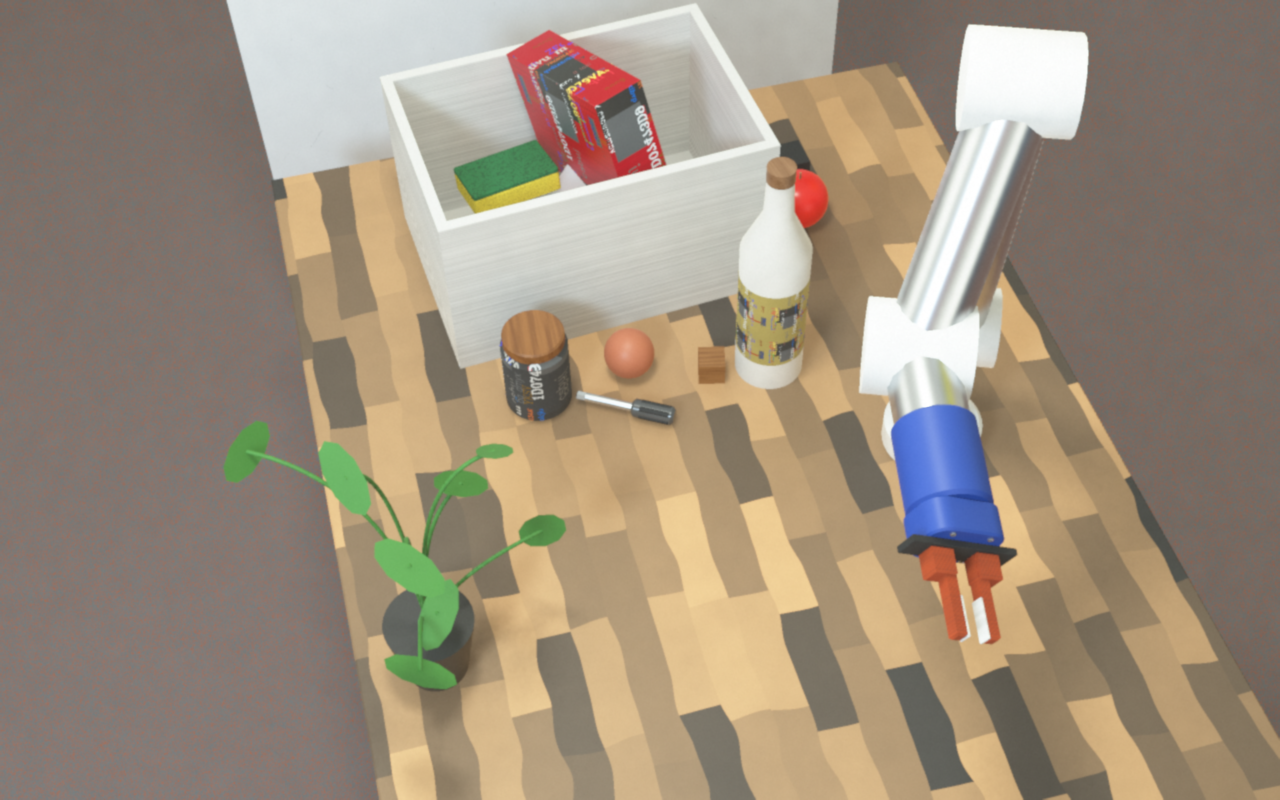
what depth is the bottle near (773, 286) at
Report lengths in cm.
About 169 cm from the camera.
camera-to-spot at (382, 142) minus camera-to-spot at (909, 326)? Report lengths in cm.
The spot at (382, 142) sits 109 cm further back.
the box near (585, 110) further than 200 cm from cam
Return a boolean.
false
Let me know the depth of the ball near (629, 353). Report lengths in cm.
179 cm.
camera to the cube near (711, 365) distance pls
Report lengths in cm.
It's 181 cm away.
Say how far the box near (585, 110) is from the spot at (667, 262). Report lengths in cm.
About 20 cm.
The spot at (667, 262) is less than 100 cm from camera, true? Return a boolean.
false
